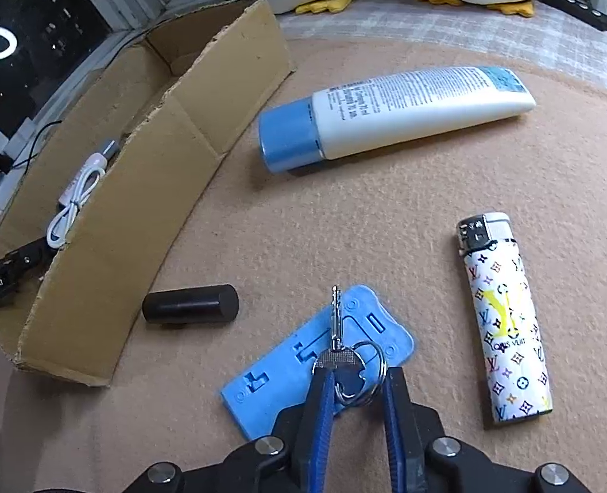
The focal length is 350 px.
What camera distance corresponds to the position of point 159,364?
0.545 ft

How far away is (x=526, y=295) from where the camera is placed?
0.110m

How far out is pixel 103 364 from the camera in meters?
0.166

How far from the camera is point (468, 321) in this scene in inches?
4.83

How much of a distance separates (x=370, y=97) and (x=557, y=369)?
14.6 cm

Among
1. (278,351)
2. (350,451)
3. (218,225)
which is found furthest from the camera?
(218,225)

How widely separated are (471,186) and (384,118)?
51mm

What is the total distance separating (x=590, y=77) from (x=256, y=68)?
22.0 centimetres

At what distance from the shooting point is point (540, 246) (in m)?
0.124

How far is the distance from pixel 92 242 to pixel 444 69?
195 mm

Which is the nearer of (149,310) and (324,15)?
(149,310)

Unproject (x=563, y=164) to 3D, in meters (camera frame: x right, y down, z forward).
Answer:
(0.124, -0.045, 0.137)

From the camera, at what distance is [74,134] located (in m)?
0.257

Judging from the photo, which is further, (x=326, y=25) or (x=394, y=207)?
(x=326, y=25)

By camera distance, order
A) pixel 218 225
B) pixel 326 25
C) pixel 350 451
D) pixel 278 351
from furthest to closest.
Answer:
1. pixel 326 25
2. pixel 218 225
3. pixel 278 351
4. pixel 350 451

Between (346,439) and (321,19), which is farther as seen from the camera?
(321,19)

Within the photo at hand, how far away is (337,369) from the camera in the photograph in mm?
121

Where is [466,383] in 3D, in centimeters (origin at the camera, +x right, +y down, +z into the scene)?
(5.9, 4.9, 11.2)

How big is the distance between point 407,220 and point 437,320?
0.157 ft

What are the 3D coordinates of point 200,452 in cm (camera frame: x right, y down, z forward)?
(-5.1, 9.1, 13.7)

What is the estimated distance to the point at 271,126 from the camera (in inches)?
6.77

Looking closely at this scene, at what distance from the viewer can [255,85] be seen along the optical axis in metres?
0.212

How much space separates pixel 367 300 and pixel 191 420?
9.9cm
